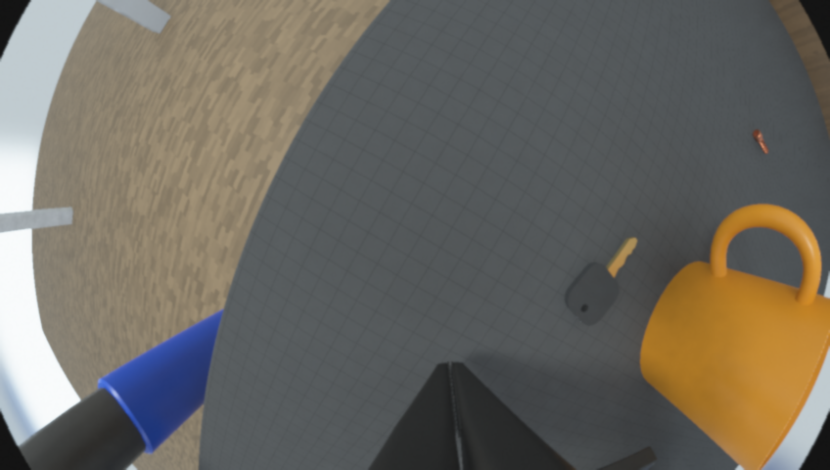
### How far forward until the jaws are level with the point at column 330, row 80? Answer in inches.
1.8 in.

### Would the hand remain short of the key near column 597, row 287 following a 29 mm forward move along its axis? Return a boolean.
False

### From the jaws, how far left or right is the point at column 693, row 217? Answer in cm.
14.4 cm to the right.

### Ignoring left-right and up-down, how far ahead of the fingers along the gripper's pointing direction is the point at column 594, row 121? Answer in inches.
1.5 in.

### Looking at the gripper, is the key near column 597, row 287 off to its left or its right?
Right.

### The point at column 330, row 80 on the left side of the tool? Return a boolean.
True

